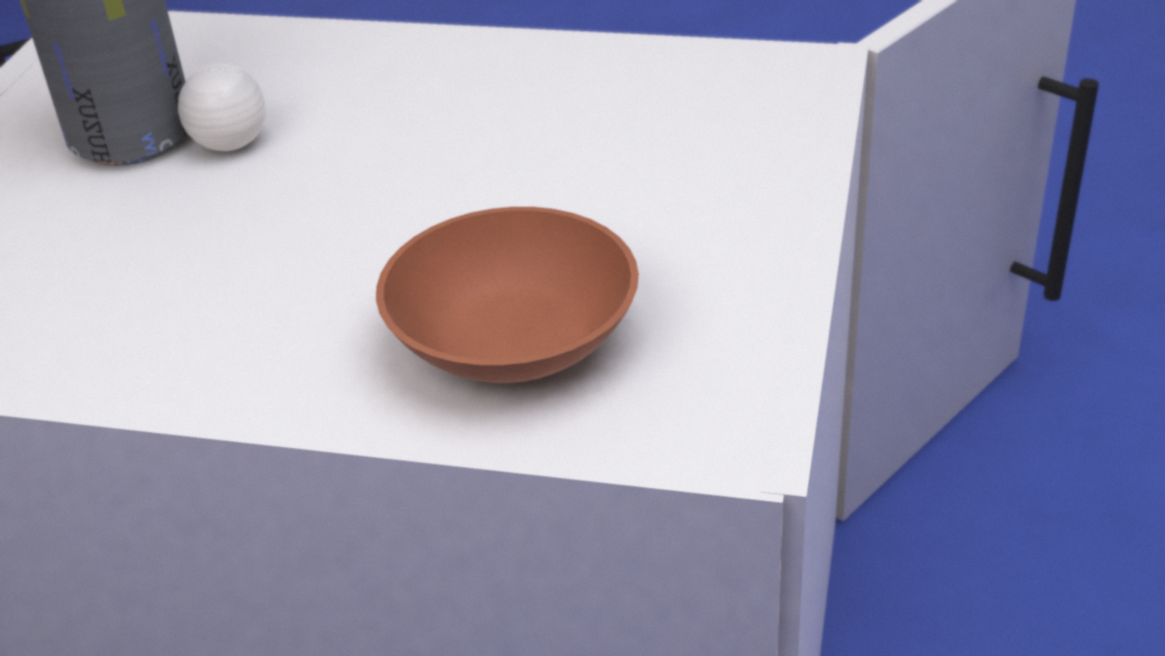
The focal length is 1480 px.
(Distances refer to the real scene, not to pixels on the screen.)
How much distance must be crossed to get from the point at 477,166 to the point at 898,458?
16.53 inches

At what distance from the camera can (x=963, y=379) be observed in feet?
3.269

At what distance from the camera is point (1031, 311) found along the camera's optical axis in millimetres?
1100

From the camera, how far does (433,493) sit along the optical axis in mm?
532

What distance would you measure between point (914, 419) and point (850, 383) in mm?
111

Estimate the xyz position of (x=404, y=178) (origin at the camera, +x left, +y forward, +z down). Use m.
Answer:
(0.080, 0.668, -0.067)

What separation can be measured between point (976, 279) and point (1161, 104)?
0.486 meters

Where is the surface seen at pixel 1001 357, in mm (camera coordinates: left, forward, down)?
(-292, 1034, 21)

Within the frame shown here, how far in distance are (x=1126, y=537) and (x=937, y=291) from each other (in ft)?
0.639

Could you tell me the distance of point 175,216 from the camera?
655 mm

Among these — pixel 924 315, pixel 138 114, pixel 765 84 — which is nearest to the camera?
pixel 138 114

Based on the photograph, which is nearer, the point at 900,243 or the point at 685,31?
the point at 900,243

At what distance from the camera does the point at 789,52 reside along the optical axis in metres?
0.739

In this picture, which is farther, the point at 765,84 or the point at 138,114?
the point at 765,84

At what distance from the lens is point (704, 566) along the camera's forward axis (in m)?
0.525

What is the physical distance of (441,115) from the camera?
2.331 feet

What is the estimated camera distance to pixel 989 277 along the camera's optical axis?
95.9 centimetres
